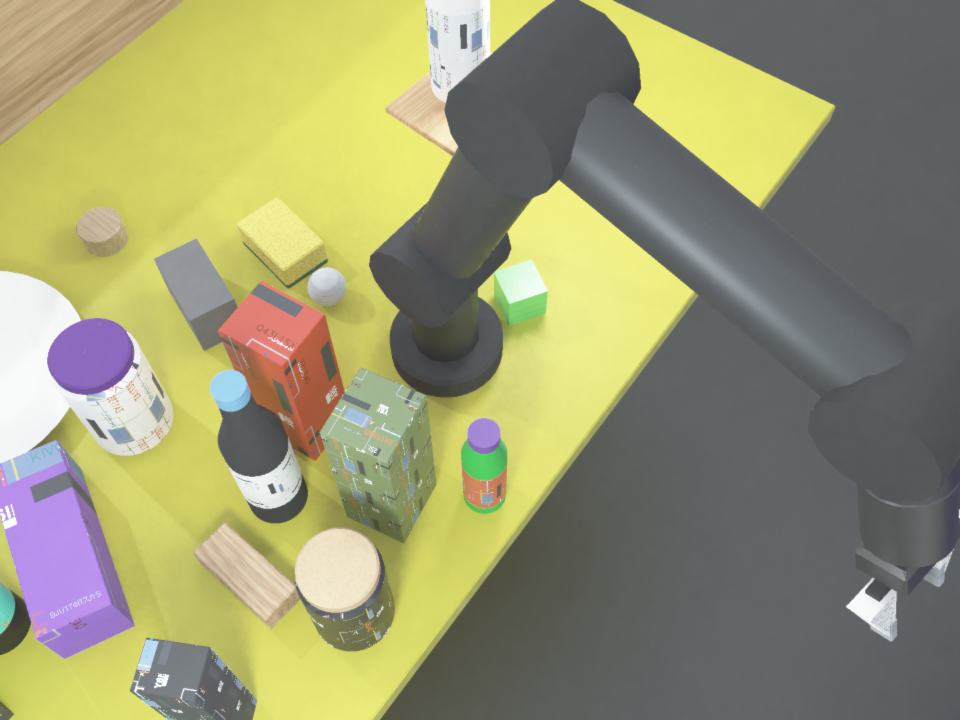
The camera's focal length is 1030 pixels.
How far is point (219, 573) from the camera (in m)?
0.969
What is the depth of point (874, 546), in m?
0.775
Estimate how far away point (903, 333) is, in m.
0.675
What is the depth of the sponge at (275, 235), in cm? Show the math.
Physical size ≈ 9.8 cm
Opposite edges: (253, 212), (311, 272)
Size in pixels = √((311 - 253)² + (272 - 212)²) = 83 px
Depth = focal length × physical size / size in pixels = 1030 × 9.8 / 83 = 121.6 cm
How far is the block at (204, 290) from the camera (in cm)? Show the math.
Physical size ≈ 5.3 cm
Opposite edges: (178, 305), (222, 280)
Size in pixels = √((222 - 178)² + (305 - 280)²) = 51 px
Depth = focal length × physical size / size in pixels = 1030 × 5.3 / 51 = 107.0 cm
